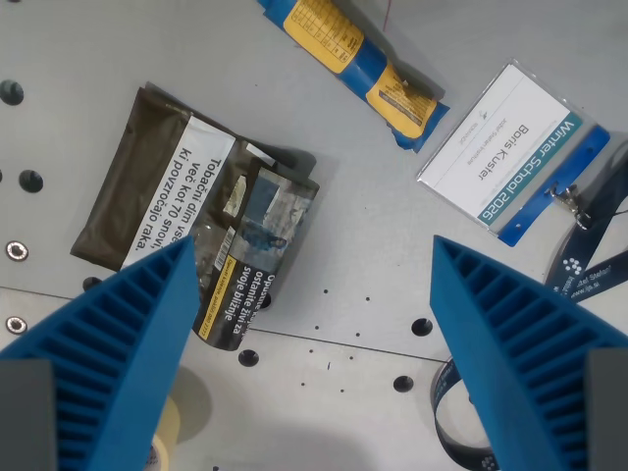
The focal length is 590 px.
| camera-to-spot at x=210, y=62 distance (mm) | 417 |
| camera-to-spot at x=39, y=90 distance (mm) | 425 |
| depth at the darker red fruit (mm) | can't see any darker red fruit |
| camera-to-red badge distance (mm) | not in the image |
